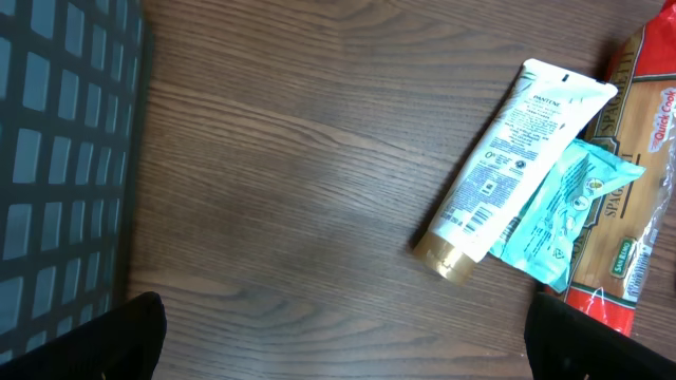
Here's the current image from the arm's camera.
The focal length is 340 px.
Q: how long is the tube near x=557, y=98 actually, not in the image
Round it. Tell me briefly.
A: 21 cm end to end.
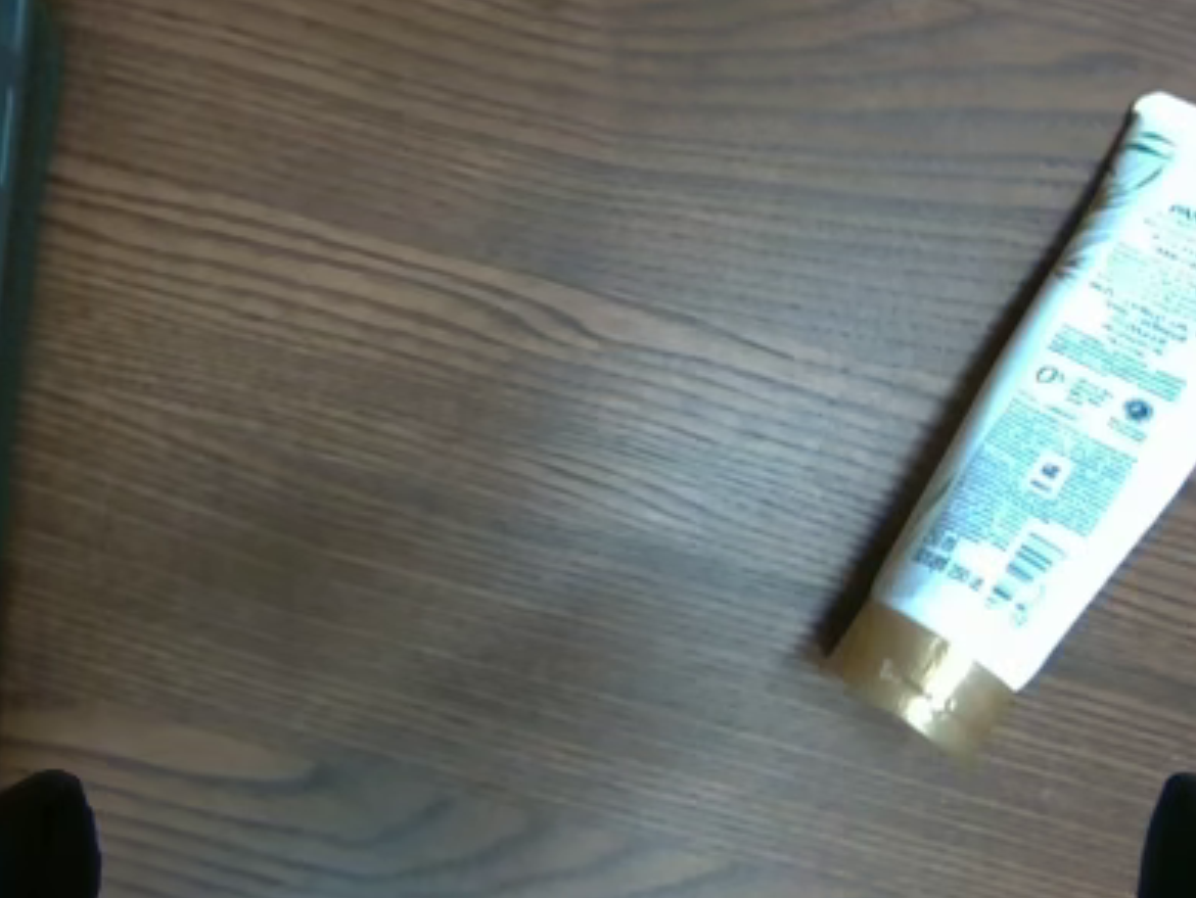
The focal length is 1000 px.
Q: how long is the gold cap near x=900, y=663 actually, not in the image
Round it. Tell me briefly.
A: 5 cm end to end.
